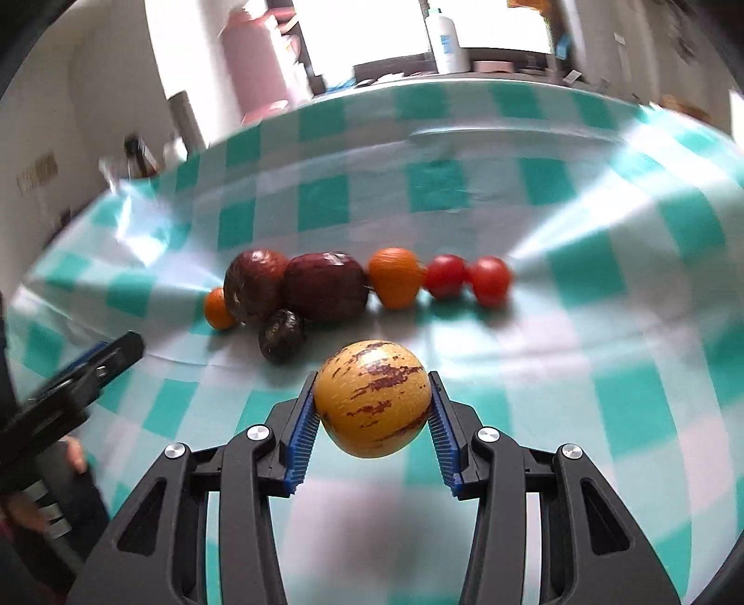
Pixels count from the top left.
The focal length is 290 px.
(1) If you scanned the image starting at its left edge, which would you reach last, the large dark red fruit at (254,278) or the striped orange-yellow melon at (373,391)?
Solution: the striped orange-yellow melon
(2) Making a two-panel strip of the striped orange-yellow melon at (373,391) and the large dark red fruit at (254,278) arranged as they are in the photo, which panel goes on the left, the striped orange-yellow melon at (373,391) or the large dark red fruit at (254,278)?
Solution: the large dark red fruit
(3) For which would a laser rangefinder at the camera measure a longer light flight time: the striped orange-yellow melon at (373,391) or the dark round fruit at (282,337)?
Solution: the dark round fruit
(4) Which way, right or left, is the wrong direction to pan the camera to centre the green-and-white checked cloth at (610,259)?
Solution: left
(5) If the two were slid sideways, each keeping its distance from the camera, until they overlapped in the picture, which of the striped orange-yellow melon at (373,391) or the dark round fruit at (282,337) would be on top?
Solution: the striped orange-yellow melon
